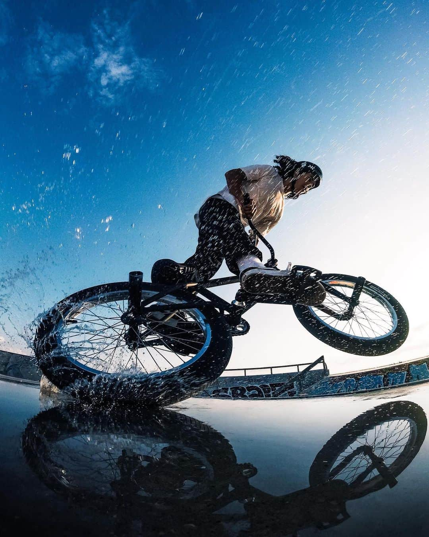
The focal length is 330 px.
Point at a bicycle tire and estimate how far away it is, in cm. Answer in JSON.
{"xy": [142, 383], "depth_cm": 82.8}
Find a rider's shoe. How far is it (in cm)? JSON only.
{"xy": [283, 285], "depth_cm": 97.6}
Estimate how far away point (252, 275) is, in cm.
96.8
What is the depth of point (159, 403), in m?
0.824
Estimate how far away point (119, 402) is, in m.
0.811
